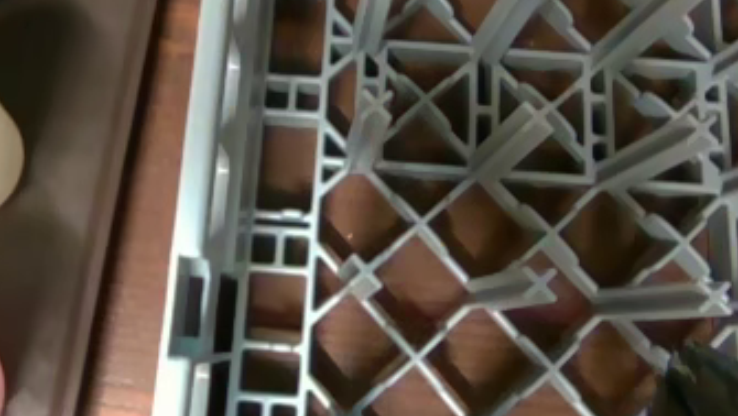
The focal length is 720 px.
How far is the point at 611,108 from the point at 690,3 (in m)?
0.070

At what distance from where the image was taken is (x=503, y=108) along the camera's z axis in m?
0.323

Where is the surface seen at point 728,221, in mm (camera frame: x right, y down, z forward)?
(149, 5, 317)

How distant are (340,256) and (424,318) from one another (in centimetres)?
4.3

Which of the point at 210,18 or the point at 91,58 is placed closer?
the point at 210,18

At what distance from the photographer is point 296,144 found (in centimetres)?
31.5

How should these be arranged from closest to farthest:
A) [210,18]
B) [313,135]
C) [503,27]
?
[210,18], [503,27], [313,135]

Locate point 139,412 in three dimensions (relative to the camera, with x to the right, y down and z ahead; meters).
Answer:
(-0.094, 0.083, 0.291)

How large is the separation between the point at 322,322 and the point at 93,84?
149 mm

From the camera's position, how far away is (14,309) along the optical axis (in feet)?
0.968

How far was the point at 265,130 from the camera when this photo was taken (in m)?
0.315

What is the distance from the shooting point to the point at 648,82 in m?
0.332

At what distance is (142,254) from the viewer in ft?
0.991

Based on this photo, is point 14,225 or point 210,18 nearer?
point 210,18

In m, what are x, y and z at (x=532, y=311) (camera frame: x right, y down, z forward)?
(0.067, 0.043, 0.314)

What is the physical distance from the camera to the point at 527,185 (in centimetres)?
31.9

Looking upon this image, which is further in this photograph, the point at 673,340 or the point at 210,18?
the point at 673,340

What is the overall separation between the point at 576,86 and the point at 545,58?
1.8cm

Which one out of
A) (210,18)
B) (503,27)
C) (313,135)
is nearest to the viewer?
(210,18)

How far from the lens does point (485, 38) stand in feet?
0.987

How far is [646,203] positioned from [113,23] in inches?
9.93

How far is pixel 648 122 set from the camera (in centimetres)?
32.7

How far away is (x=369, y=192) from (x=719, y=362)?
228 mm
